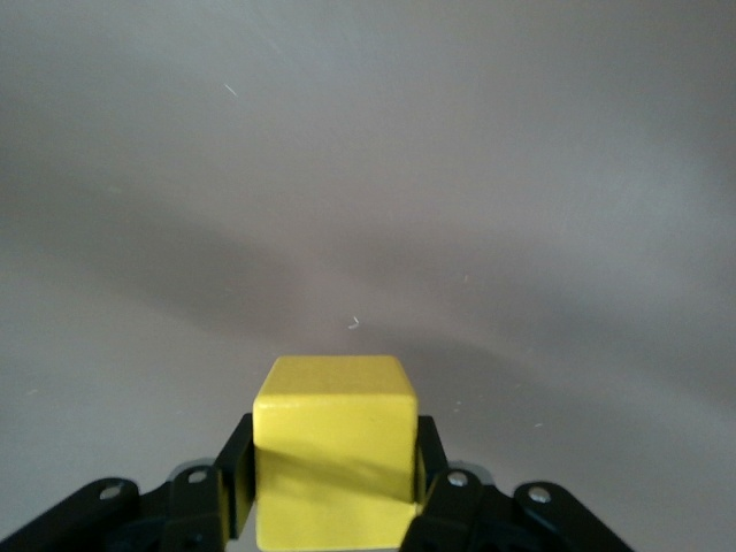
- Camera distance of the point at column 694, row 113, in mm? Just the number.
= 253
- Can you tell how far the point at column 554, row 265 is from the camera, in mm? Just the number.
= 283
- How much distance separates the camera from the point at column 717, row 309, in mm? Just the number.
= 288
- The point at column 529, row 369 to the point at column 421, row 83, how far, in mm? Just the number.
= 199
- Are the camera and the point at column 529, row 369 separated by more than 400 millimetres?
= no
